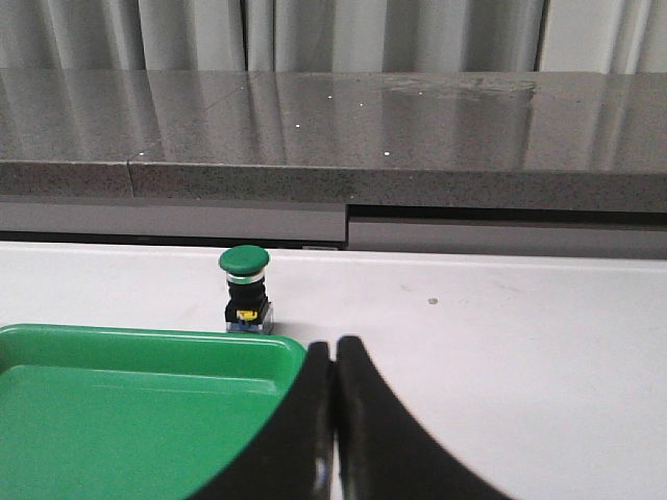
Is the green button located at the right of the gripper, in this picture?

No.

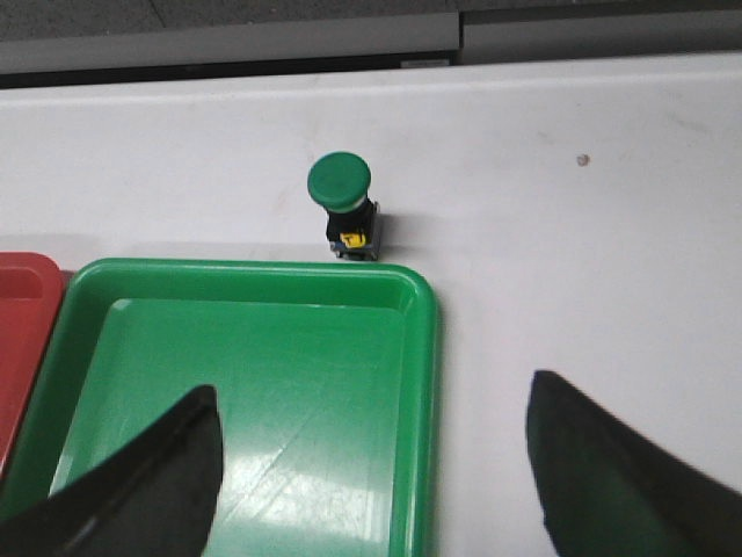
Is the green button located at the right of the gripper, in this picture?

No.

